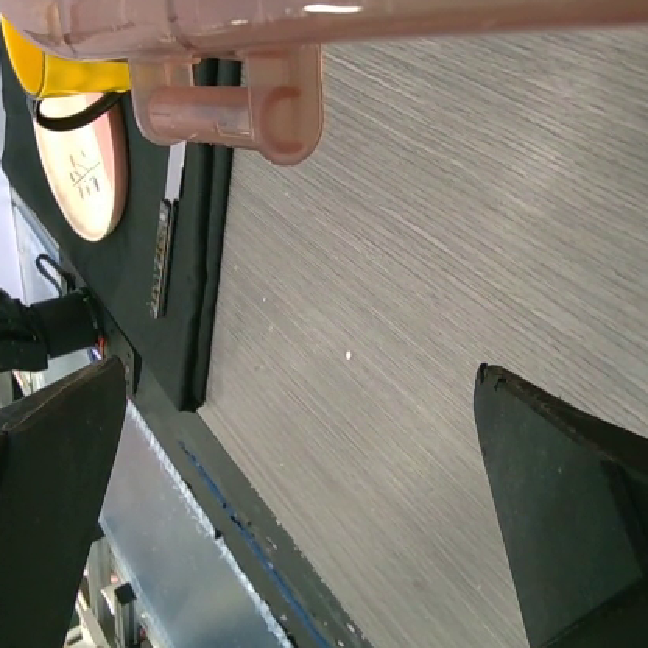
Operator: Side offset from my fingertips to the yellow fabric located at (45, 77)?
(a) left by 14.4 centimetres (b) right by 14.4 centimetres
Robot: a
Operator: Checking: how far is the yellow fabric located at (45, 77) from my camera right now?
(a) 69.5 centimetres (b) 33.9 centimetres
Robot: b
